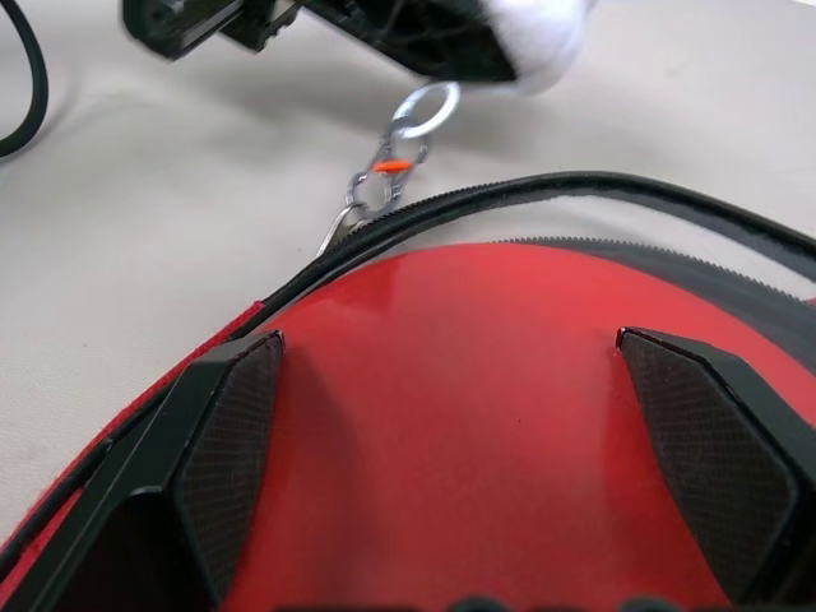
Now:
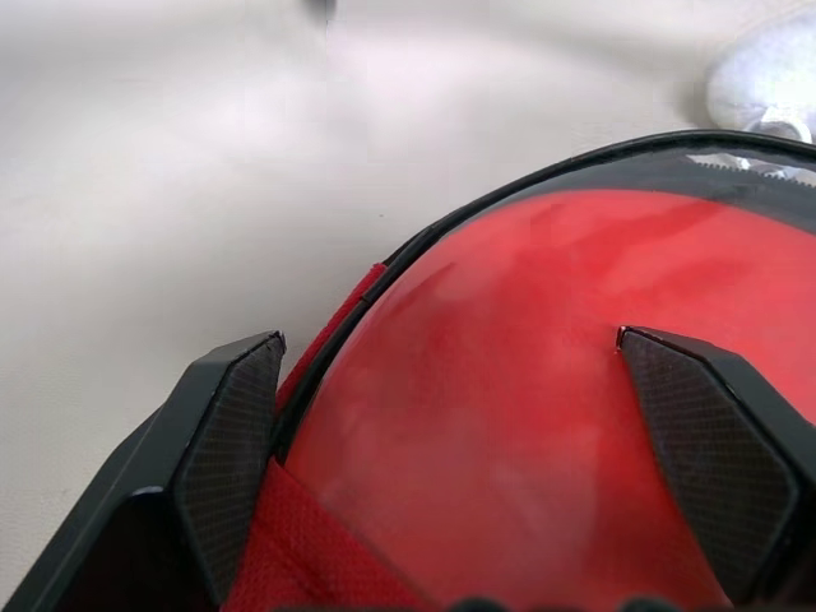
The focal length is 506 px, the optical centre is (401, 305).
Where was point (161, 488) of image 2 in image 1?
on the gripper
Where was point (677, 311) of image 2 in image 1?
[536, 406]
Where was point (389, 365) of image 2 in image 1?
hidden
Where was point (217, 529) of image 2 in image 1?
on the gripper
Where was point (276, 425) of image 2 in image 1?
on the gripper
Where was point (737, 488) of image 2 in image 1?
on the gripper
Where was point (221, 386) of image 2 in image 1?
on the gripper
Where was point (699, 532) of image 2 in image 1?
on the gripper
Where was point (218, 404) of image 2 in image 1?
on the gripper
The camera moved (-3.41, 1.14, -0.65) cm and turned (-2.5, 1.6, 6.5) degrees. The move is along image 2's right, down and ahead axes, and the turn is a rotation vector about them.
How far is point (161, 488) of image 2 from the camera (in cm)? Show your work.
In image 1: it moves with the camera, so can't triangulate
Depth ≈ 5.7 cm
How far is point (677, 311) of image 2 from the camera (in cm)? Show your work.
In image 1: (536, 406)
Lens distortion: small
Corrected for the turn = (536, 406) rotated by (2.5, -1.6, -6.5) degrees = (529, 368)
Shift in x = 529 − 677 = -148 px
Pixels from centre = 529 − 401 = 128 px
Depth = (focal length × move right − pixels from centre × move ahead) / shift = (506 × (-3.41) − 128 × (-0.65)) / (-148) = (-1725.46 − (-83.2)) / (-148) = -1642.26 / (-148) = 11.1 cm
